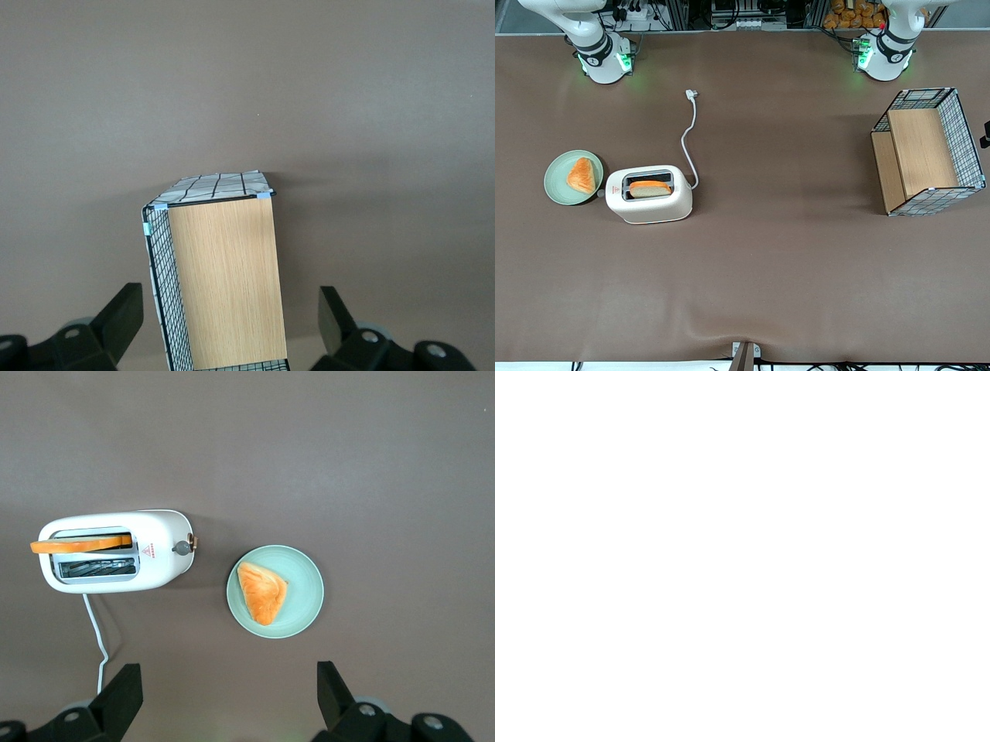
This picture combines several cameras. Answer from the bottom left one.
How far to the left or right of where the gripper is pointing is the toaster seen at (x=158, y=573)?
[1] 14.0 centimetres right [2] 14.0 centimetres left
[2]
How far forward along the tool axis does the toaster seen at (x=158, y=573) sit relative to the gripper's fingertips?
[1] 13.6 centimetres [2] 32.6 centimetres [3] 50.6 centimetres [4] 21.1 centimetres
[2]
